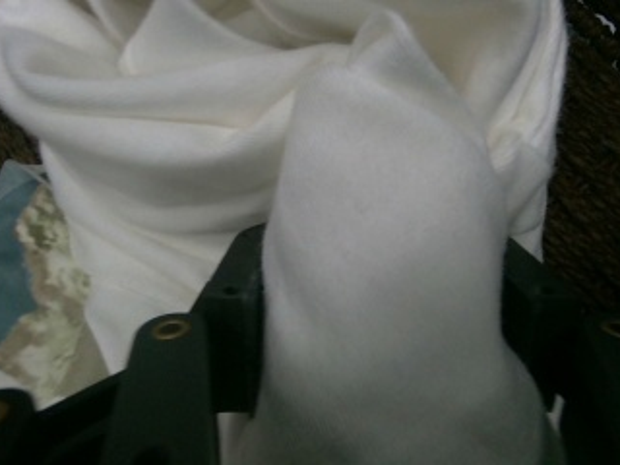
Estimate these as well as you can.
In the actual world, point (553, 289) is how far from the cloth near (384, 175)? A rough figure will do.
4 centimeters.
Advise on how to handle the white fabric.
Grip a fold of it firmly and lift slowly so it doesn't slip or snag.
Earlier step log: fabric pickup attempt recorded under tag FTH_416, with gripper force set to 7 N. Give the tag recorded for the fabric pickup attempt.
The recorded tag was FTH_416.
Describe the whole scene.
Soft white fabric lies in loose folds across most of the view, with one raised fold between the black parts of a gripper. A piece of blue and beige patterned material shows at the left. Dark brown, coarse woven material is visible at the edges.
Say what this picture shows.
A close-up of soft white fabric bunched up between the black jaws of a gripper, with a dark woven surface at the edges.
